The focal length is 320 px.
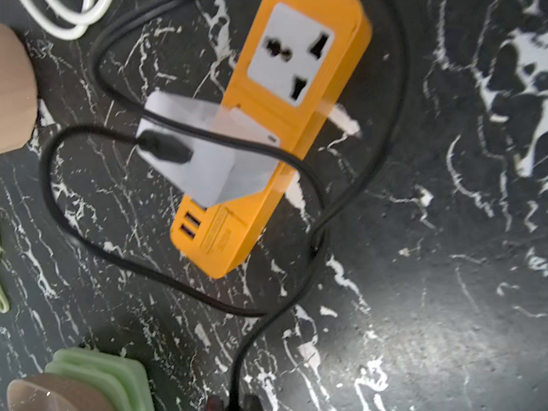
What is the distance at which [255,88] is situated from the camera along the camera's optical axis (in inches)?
6.76

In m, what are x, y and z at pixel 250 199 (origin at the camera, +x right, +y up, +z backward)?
(-0.015, 0.003, -0.183)

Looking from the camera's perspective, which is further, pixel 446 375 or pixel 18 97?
pixel 18 97

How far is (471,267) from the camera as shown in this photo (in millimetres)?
175

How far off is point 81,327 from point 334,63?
1.139 ft

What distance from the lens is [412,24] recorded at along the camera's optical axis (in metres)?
0.17

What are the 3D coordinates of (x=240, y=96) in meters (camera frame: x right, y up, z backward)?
(-0.019, 0.055, -0.175)

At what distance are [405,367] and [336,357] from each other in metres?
0.04

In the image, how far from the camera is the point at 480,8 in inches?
6.24

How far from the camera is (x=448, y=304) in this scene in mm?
182

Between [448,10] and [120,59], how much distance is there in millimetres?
212

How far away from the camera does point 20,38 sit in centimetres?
27.4

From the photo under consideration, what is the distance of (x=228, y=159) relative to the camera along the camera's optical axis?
124 mm

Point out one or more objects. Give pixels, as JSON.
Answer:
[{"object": "black cable", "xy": [325, 241]}]

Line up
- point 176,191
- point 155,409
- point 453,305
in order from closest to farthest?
1. point 453,305
2. point 176,191
3. point 155,409

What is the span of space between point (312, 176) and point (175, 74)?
119 mm

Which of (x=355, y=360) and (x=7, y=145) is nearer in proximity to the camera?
(x=355, y=360)

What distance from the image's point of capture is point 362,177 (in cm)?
18.2
